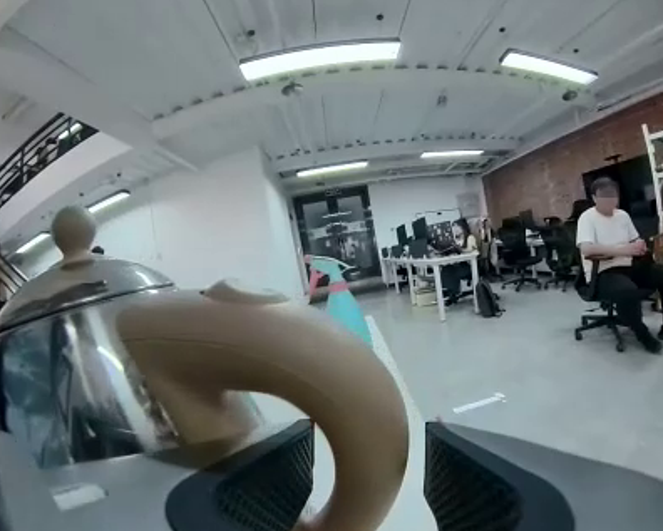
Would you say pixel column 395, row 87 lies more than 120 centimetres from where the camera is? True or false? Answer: true
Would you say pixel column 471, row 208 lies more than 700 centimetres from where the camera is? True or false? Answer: false
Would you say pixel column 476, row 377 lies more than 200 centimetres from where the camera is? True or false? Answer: false
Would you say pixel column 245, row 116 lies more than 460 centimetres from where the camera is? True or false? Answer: false
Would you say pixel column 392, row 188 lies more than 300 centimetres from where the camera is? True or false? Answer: true
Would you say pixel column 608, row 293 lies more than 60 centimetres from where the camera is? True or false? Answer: true
